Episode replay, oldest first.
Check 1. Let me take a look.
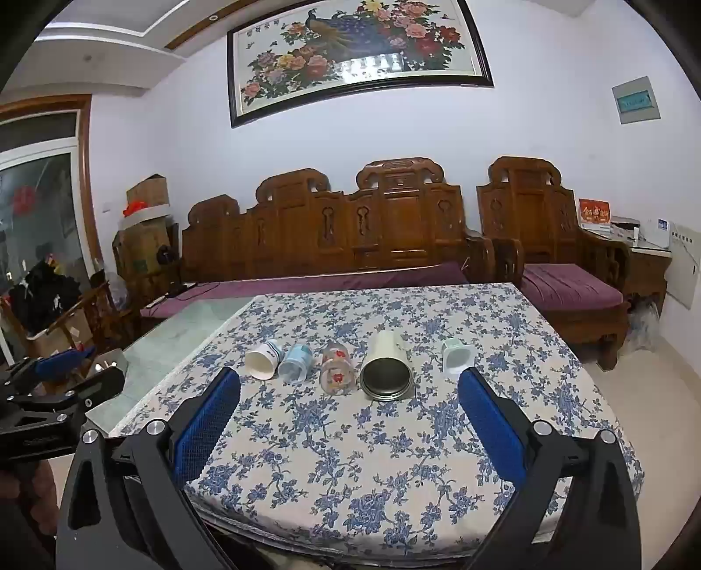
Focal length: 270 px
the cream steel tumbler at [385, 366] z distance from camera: 46.8 centimetres
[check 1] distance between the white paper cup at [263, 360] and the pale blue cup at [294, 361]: 7.7 centimetres
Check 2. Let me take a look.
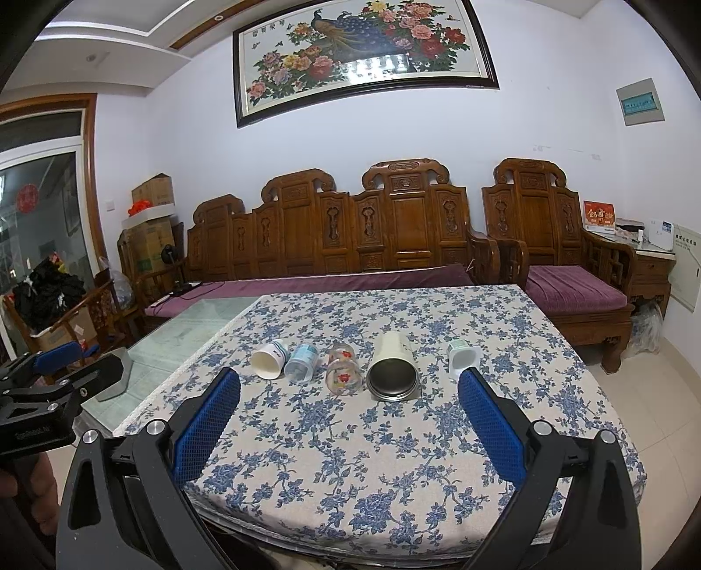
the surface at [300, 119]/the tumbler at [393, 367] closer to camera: The tumbler at [393, 367]
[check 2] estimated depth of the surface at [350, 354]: 51.5 centimetres
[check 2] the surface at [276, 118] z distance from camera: 153.1 centimetres
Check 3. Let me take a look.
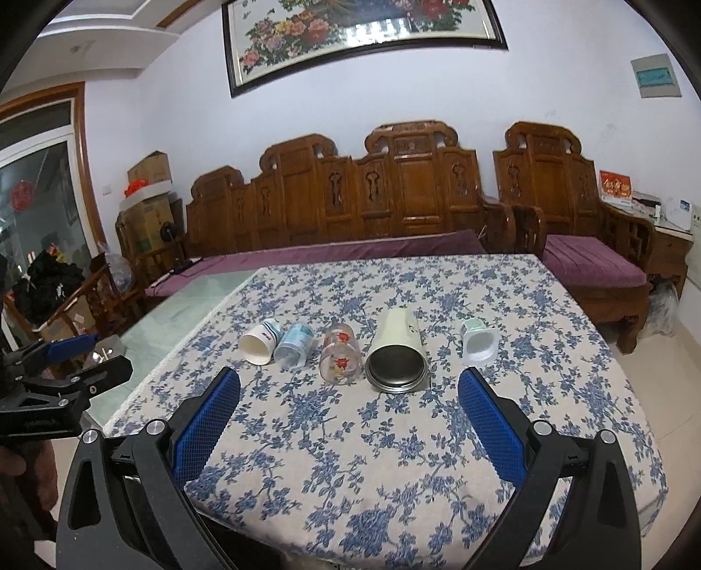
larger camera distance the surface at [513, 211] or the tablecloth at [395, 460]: The surface at [513, 211]
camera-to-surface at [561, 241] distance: 103.3 centimetres
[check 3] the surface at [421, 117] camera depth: 123.4 centimetres
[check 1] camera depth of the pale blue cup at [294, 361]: 51.1 centimetres
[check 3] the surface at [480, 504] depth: 20.5 centimetres
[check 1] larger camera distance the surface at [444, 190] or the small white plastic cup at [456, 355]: The surface at [444, 190]
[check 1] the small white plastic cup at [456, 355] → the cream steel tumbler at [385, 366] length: 13.8 centimetres
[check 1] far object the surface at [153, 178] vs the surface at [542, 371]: The surface at [153, 178]
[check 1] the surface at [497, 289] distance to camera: 82.1 centimetres
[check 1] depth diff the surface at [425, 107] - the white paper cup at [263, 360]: 77.2 centimetres
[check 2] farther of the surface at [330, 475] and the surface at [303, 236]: The surface at [303, 236]
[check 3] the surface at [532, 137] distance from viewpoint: 105.0 centimetres
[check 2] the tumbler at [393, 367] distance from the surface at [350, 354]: 9.0 centimetres
